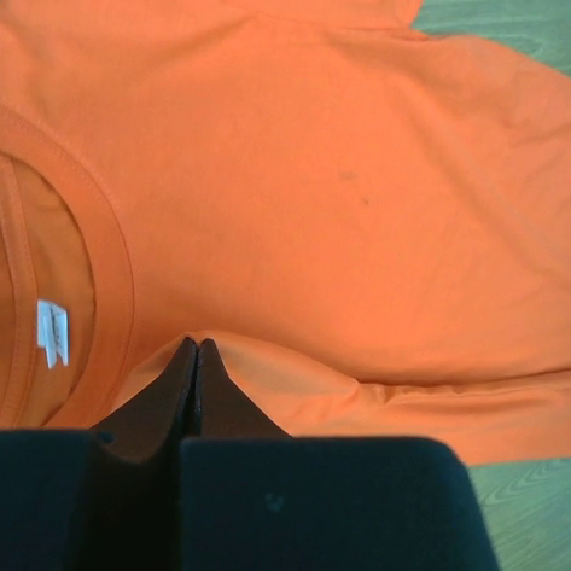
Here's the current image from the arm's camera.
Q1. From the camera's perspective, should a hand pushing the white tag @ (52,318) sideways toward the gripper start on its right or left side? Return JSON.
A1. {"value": "left"}

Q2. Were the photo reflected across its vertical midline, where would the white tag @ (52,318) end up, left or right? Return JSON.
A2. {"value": "right"}

